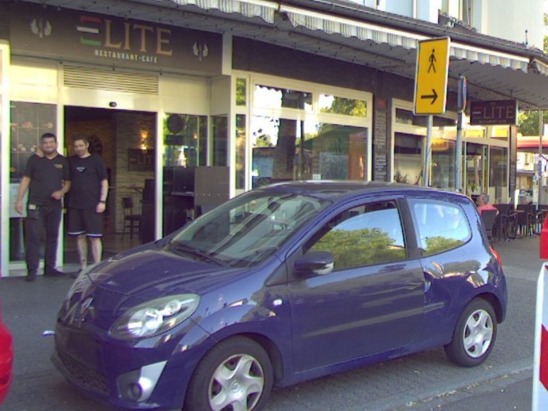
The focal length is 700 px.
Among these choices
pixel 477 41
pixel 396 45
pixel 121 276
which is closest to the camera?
pixel 121 276

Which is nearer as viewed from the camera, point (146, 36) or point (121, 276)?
point (121, 276)

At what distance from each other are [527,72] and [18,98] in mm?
9875

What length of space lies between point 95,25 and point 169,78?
167cm

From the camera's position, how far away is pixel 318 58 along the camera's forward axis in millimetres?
12369

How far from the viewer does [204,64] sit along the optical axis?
1075cm

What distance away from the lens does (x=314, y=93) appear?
40.4ft

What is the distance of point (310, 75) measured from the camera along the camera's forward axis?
12290 mm

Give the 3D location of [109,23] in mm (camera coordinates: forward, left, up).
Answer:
(9940, 2194, 2395)

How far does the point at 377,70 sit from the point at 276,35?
2.99 m

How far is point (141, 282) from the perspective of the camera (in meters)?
4.52

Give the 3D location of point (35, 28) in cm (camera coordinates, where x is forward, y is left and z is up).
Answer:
(942, 298, 217)

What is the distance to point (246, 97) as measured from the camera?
11092 millimetres

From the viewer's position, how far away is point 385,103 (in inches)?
542

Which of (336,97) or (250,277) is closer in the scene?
(250,277)

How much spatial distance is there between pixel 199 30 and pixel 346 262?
6020 mm

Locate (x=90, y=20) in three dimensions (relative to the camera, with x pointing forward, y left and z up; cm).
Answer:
(982, 242, 239)

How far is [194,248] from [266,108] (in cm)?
676

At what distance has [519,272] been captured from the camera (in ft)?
34.8

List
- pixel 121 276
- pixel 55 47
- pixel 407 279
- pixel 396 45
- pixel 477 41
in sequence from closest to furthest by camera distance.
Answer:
pixel 121 276, pixel 407 279, pixel 55 47, pixel 477 41, pixel 396 45

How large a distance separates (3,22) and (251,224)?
18.8ft

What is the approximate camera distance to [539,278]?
9986 millimetres

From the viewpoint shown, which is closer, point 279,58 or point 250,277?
point 250,277
